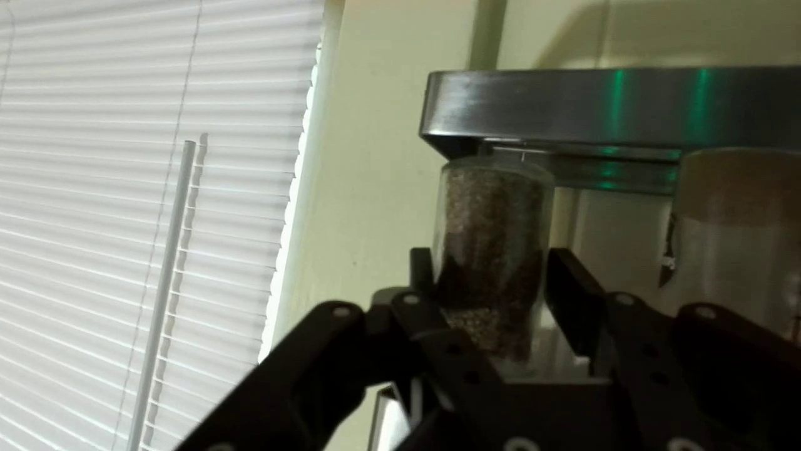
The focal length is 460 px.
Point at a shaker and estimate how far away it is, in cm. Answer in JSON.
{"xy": [490, 220], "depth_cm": 15.0}
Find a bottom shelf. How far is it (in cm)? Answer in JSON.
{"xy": [595, 103], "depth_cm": 15.3}
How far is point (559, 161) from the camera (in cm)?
20.6
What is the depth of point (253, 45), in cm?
44.6
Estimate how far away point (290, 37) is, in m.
0.43
